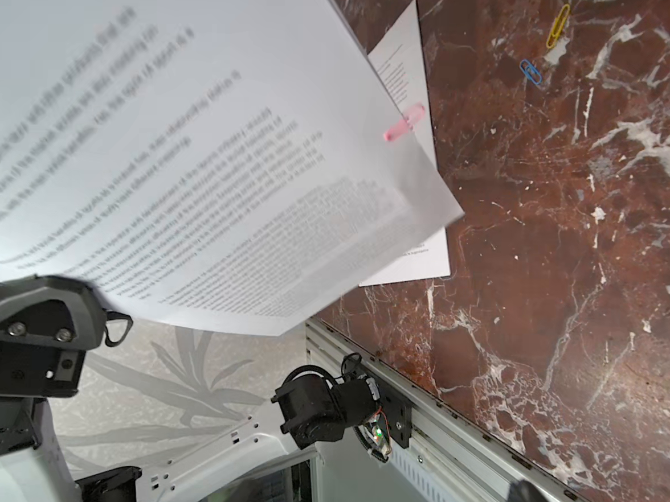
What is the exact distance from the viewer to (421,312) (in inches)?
19.03

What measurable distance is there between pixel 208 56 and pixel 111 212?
79 mm

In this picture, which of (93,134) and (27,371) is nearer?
(93,134)

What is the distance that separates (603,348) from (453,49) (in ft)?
1.01

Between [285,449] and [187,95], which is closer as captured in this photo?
[187,95]

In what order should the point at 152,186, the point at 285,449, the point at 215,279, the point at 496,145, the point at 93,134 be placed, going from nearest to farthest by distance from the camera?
the point at 93,134
the point at 152,186
the point at 215,279
the point at 496,145
the point at 285,449

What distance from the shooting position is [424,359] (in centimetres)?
48.1

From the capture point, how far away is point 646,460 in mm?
241

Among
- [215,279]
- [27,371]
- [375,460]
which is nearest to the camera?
[215,279]

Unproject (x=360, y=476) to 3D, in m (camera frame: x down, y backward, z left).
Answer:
(0.391, -0.689, -0.049)

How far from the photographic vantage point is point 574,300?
0.29m

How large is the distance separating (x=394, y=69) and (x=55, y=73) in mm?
442

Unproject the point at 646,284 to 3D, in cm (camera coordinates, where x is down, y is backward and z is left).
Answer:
(2.2, -23.9, -21.4)

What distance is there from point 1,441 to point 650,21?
54.9 centimetres

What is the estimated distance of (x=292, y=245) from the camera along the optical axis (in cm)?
21.8

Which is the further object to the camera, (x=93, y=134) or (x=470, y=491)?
(x=470, y=491)

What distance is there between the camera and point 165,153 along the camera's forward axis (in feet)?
0.49

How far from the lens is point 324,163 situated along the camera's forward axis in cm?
17.2

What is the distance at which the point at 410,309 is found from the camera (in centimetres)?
50.3

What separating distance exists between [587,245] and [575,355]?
0.278 ft

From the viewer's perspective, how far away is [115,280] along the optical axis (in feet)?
0.69

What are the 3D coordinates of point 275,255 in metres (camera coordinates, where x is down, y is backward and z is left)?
(0.003, -0.222, 0.032)

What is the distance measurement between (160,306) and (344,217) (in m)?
0.12
